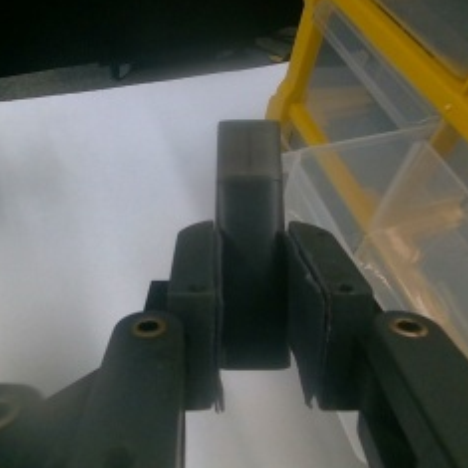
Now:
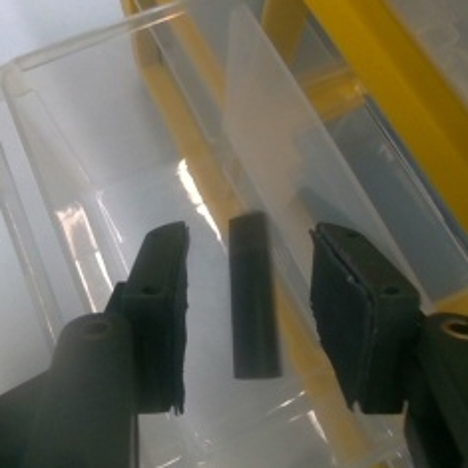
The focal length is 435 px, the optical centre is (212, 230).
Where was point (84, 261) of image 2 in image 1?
hidden
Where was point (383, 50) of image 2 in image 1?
out of view
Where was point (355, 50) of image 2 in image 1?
out of view
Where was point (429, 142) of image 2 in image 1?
out of view
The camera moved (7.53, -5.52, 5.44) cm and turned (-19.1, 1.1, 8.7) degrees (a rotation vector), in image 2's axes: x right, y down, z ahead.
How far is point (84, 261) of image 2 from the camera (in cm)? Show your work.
Match in image 1: hidden, so can't triangulate
Depth by eye ≈ 29.4 cm
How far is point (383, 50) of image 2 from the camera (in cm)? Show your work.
Match in image 1: out of view, so can't triangulate
Depth by eye ≈ 9.5 cm
